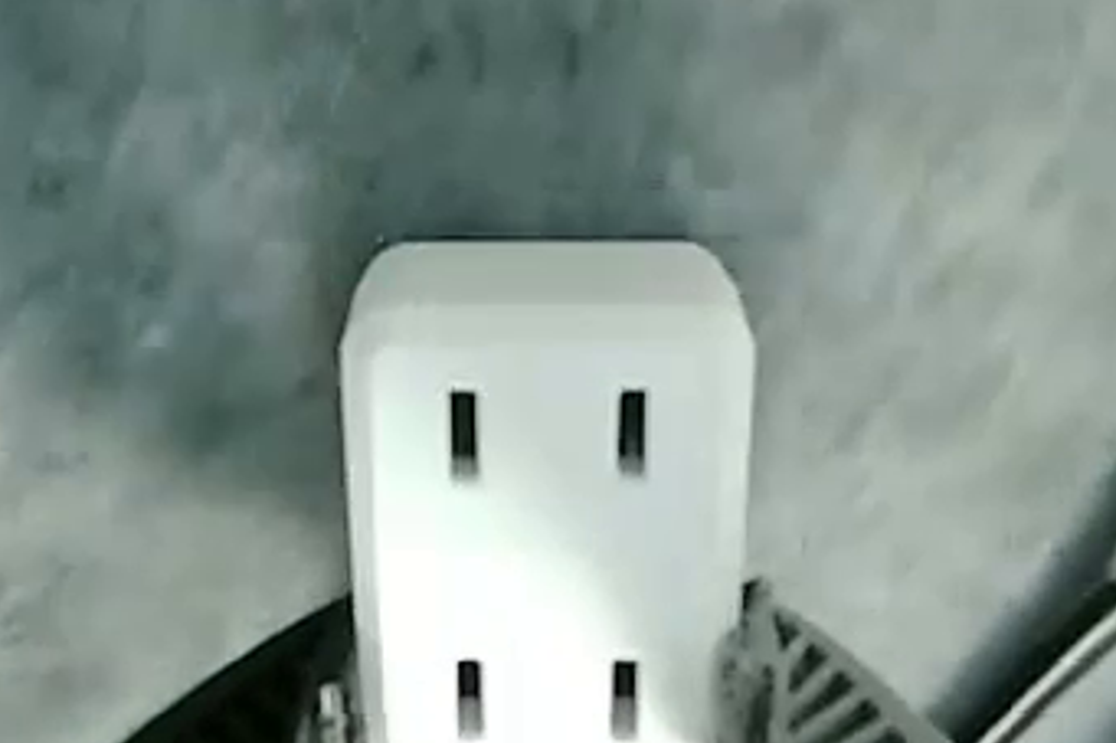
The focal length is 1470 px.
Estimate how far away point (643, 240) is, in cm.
14.2
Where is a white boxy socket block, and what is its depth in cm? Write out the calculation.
Location: (541, 394)
Edges: (355, 569), (741, 569)
Apparent size = 741 - 355 = 386 px
True size: about 3.3 cm
Depth = focal length * true size / apparent size = 1470 * 3.3 / 386 = 12.6 cm
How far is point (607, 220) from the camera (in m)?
0.14
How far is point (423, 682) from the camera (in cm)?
13.1
